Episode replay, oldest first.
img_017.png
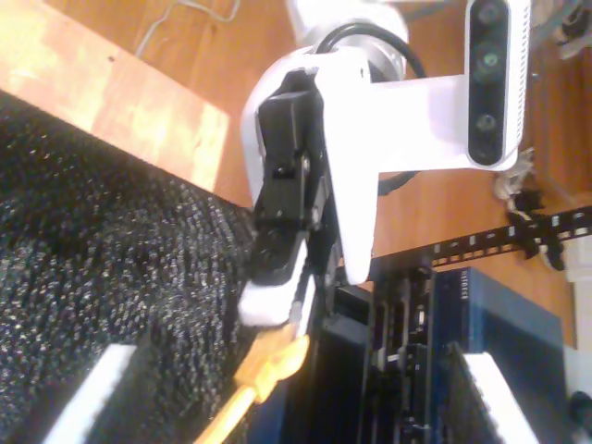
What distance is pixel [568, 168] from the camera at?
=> about 3470 millimetres
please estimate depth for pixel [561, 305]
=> about 3346 millimetres
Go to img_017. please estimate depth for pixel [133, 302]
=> about 574 millimetres
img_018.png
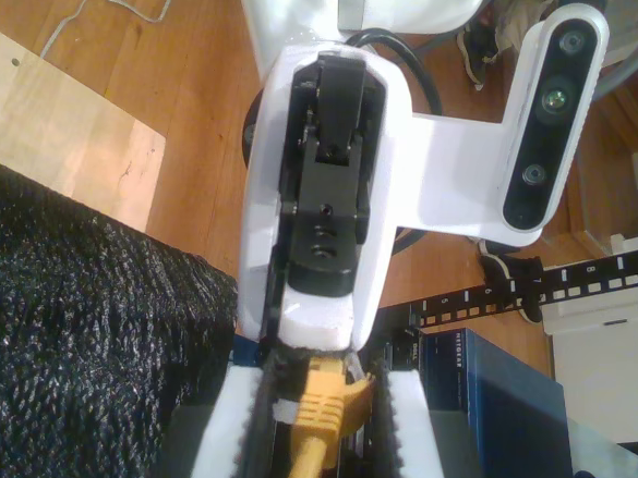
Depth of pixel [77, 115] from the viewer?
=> about 714 millimetres
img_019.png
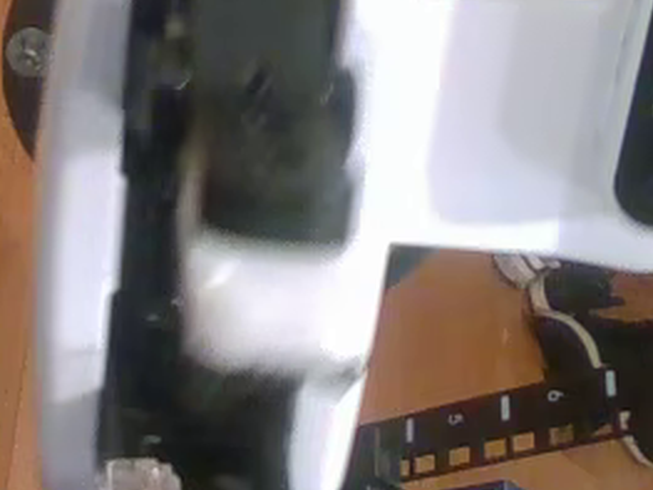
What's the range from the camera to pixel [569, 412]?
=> about 605 millimetres
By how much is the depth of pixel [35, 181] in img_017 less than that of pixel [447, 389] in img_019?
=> 2467 millimetres
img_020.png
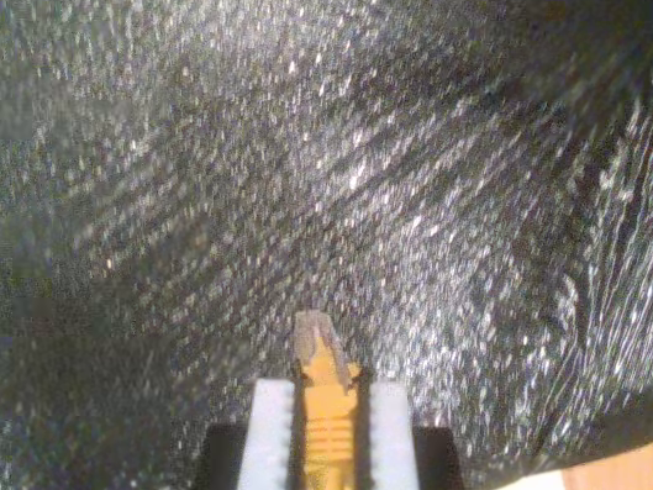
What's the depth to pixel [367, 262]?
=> about 364 millimetres
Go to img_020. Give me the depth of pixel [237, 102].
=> about 356 millimetres
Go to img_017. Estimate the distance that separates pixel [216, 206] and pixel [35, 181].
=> about 203 millimetres
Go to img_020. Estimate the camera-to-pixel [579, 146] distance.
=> about 367 millimetres
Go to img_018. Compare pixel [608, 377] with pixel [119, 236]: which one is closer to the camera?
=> pixel [119, 236]
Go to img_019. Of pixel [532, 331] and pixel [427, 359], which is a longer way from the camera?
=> pixel [532, 331]
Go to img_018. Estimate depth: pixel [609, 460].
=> about 945 millimetres
